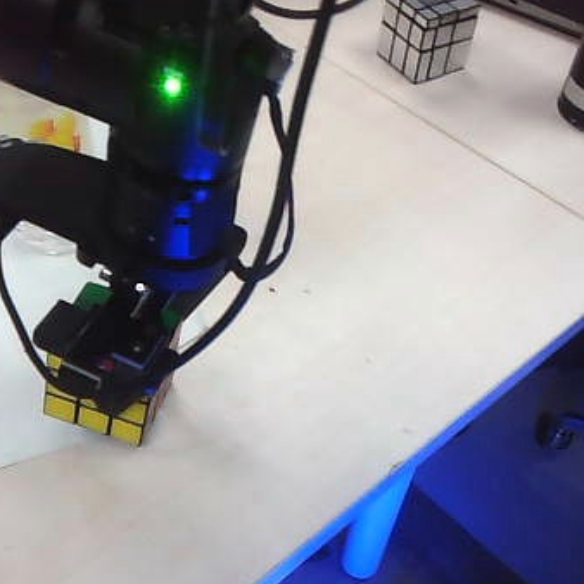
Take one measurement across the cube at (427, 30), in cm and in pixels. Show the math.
Actual size ~ 7.7 cm
Opposite edges: (383, 23), (471, 38)
Size in pixels = sqrt((471 - 383)**2 + (38 - 23)**2) = 89 px
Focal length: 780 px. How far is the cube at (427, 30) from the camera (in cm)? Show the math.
Distance from the camera = focal length * actual size / size in pixels = 780 * 7.7 / 89 = 67.5 cm
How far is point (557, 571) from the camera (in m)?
1.276
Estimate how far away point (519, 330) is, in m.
0.522
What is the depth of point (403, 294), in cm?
53.6
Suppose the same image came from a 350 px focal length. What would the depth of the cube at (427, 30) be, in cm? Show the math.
Distance from the camera = focal length * actual size / size in pixels = 350 * 7.7 / 89 = 30.3 cm
